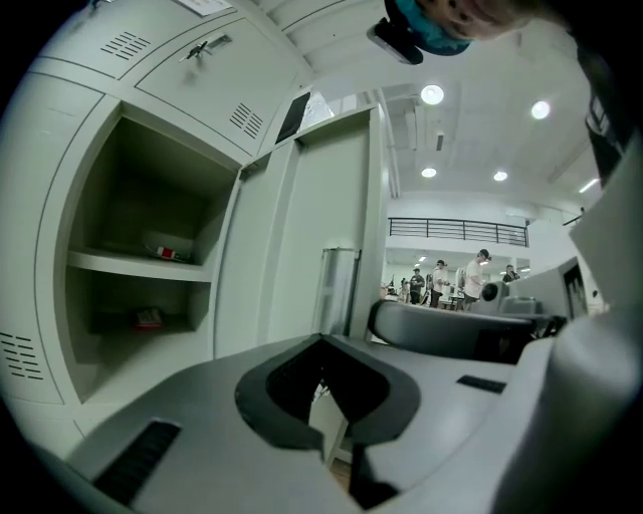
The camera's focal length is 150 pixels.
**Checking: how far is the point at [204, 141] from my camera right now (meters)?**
approximately 0.173m

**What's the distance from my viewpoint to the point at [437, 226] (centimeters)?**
approximately 429.3cm

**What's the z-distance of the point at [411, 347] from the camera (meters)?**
approximately 0.064m

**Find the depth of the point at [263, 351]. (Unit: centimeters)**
approximately 8.0cm

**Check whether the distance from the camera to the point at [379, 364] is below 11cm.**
yep

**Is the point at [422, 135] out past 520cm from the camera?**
nope

